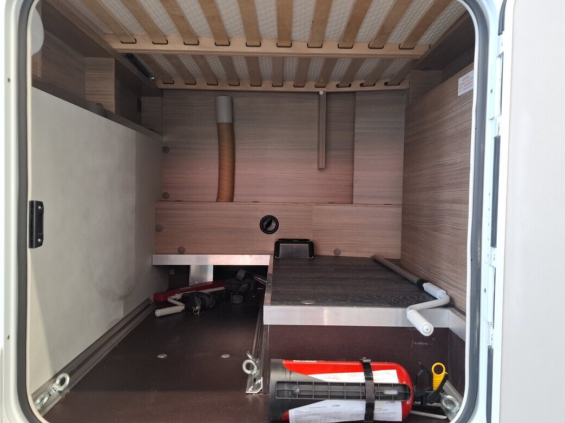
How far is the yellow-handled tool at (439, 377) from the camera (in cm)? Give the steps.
Edges: (435, 362), (437, 389)
True span across the view ≈ 5.3 cm
Span in pixels = sqrt((437 - 435)^2 + (389 - 362)^2) = 27 px
Focal length ≈ 520 px
Distance from the camera = focal length * true span / span in pixels = 520 * 5.3 / 27 = 102.1 cm
